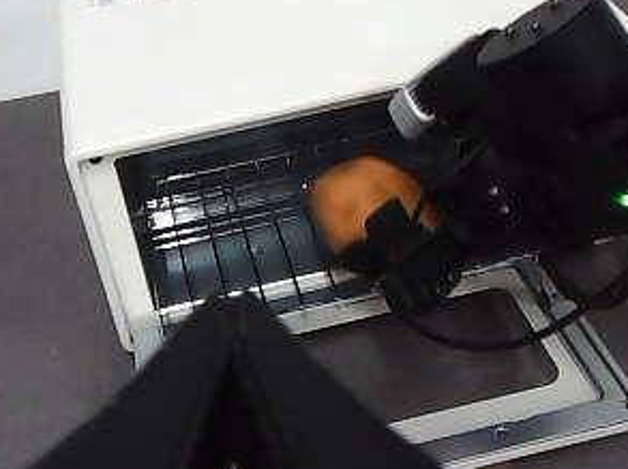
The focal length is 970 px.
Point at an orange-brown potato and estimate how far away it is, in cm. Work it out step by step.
Location: (350, 189)
Edge pixels: (315, 221), (405, 172)
Size in the image = √((405 − 315)² + (221 − 172)²) = 102 px
Physical size ≈ 6.6 cm
Distance = focal length × physical size / size in the image = 970 × 6.6 / 102 = 62.8 cm
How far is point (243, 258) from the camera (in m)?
0.719
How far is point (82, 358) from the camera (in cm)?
71.3
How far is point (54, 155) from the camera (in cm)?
92.6
